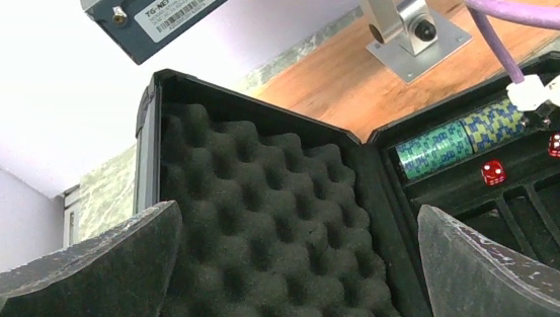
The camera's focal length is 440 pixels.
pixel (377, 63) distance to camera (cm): 55.8
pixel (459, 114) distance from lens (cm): 43.1
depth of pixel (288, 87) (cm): 60.8
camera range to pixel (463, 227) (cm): 11.3
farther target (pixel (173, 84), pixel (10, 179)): pixel (10, 179)
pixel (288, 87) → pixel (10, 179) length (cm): 45.1
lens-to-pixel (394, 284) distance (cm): 35.4
